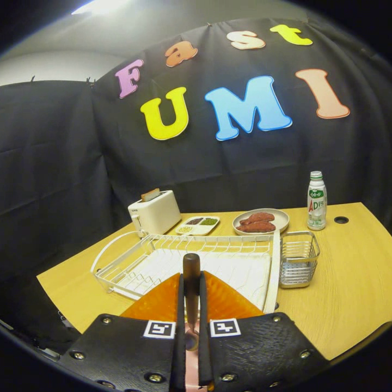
How do the dark brown wooden spoon handle at (x=191, y=272) and the orange plate at (x=160, y=302) compare, which is closer to the camera?
The orange plate.
From the camera's point of view, how much farther is the spot at (x=100, y=158) than the spot at (x=206, y=119) in cm?
34.3 centimetres.
How far does the camera sit from the spot at (x=341, y=166) in cm?
54.4 centimetres.
Would the spot at (x=105, y=159) be farther from the viewpoint than the spot at (x=120, y=247)? Yes or no?
Yes.
